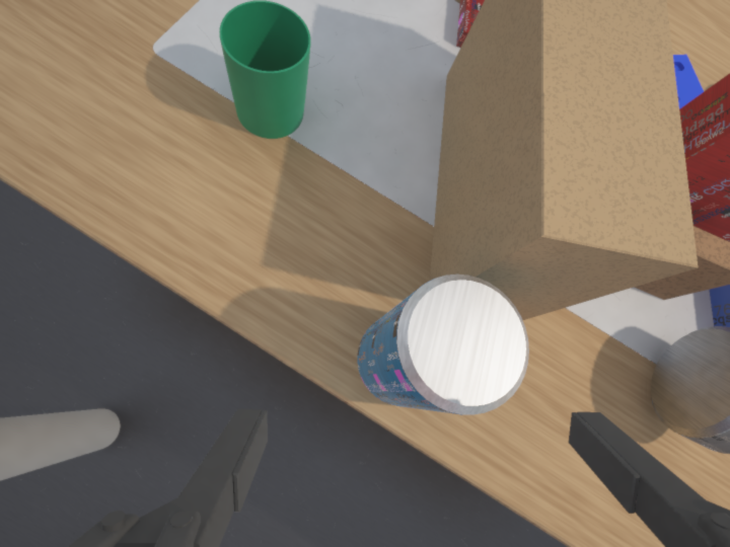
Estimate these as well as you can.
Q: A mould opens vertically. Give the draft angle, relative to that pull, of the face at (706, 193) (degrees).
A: 0
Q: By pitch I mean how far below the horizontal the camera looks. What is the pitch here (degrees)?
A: 71
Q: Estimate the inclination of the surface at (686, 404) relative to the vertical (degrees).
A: 0
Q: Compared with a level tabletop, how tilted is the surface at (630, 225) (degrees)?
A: 0
